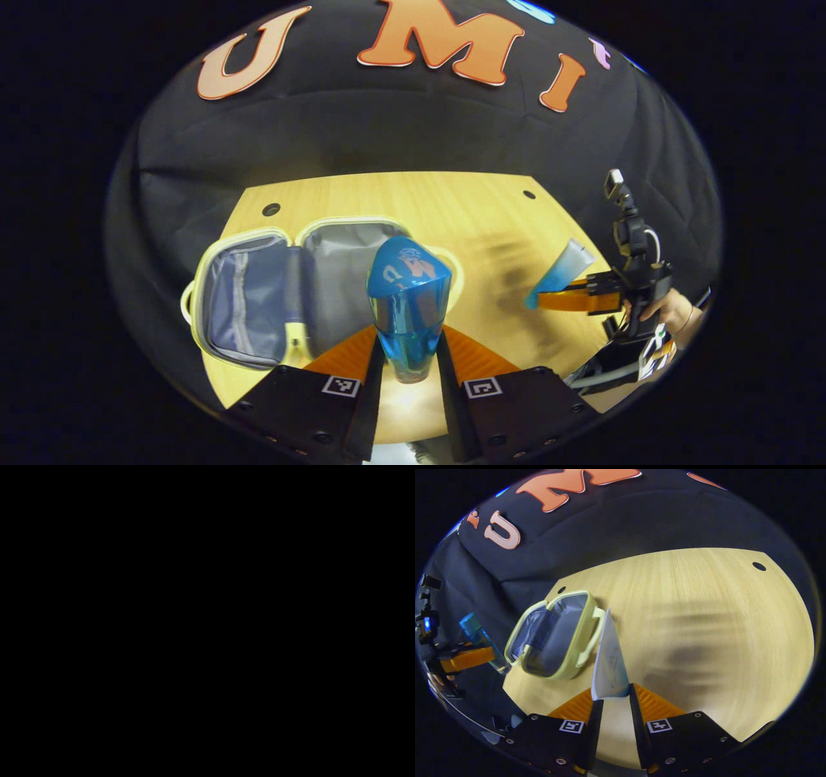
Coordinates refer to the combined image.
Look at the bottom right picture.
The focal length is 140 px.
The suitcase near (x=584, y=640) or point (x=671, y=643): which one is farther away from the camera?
The suitcase near (x=584, y=640), it's more distant.
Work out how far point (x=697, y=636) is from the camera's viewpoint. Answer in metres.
Roughly 0.253 m from the viewpoint.
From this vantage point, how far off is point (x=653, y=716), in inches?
3.1 in or so.
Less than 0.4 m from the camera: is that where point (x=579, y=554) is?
no
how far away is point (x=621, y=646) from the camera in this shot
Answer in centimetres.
The depth is 31.2 cm.
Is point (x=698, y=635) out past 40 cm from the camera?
no
